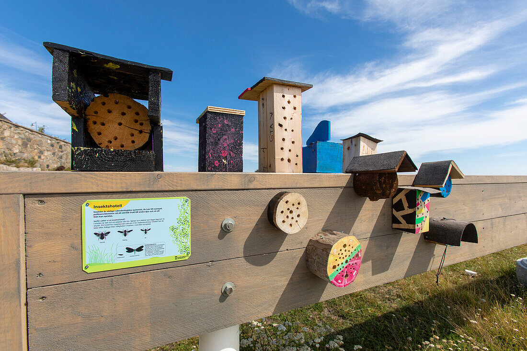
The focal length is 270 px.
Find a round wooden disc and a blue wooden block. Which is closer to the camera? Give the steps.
Round wooden disc: at (118, 122), depth ≈ 81.6 cm
Blue wooden block: at (322, 157), depth ≈ 116.7 cm
Depths: 81.6 < 116.7
Answer: round wooden disc
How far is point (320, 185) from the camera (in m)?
0.930
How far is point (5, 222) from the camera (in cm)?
58.1
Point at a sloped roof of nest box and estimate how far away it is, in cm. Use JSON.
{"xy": [112, 72], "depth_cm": 82.1}
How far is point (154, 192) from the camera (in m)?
0.707
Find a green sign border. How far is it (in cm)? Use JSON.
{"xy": [130, 262], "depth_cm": 68.4}
